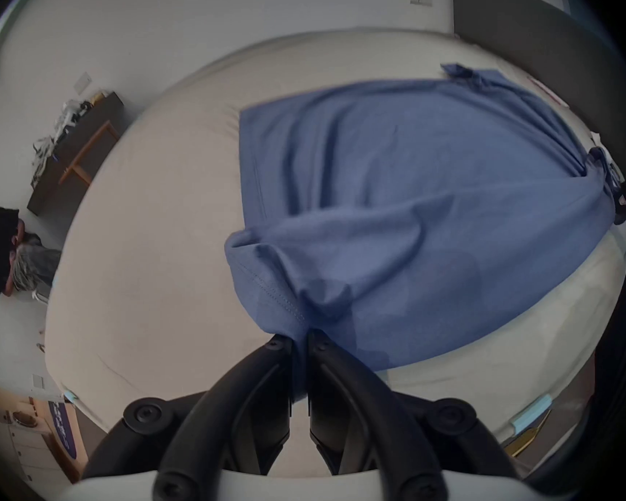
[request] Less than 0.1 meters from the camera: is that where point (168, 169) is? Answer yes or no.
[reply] No.
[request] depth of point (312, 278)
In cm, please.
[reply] Approximately 13.2 centimeters.
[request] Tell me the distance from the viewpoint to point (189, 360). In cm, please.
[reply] Approximately 13.8 centimeters.
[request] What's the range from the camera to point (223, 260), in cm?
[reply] Approximately 17.3 centimeters.
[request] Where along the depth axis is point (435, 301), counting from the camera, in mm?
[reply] Approximately 117 millimeters.
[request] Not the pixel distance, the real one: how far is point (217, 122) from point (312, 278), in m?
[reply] Approximately 0.354 meters.
